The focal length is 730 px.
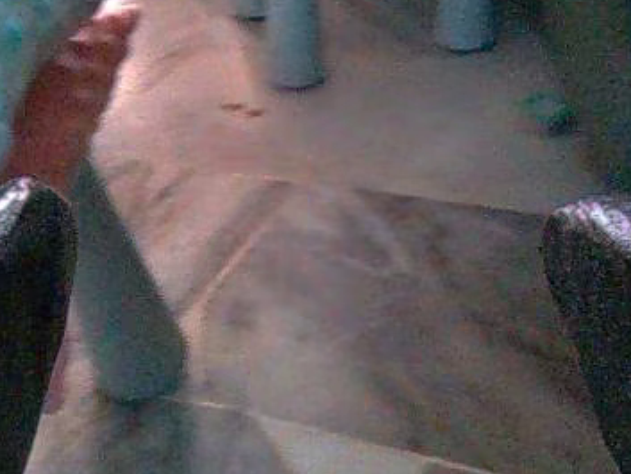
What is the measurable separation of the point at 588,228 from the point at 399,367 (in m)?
0.60

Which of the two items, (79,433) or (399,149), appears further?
(399,149)

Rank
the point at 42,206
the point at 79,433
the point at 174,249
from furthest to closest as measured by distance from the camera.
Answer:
the point at 174,249, the point at 79,433, the point at 42,206

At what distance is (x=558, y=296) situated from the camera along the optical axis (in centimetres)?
10.5

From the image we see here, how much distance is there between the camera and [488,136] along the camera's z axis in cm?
90.7

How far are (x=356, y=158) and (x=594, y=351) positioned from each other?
807mm

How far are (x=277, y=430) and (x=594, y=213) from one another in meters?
0.57

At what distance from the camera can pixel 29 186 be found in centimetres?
8.7

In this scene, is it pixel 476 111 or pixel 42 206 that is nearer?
pixel 42 206

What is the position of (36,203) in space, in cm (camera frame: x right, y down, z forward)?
(-3.3, -0.4, 8.5)

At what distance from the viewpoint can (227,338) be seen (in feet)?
2.35

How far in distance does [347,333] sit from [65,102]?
44.8 centimetres

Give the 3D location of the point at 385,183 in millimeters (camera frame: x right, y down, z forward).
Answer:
(80, -63, 861)

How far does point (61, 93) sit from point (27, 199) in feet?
0.82

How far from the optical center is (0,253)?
0.07m

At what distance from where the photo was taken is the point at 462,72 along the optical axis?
1.02m

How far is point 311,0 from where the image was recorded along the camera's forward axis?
965 millimetres

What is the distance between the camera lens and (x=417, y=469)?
1.984 ft

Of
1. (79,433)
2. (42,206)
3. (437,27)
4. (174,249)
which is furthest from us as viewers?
(437,27)

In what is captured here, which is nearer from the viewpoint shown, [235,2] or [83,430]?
[83,430]

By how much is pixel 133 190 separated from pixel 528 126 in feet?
1.61

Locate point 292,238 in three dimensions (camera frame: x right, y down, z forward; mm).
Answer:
(-27, 1, 810)

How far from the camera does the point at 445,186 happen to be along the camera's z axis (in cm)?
85.0
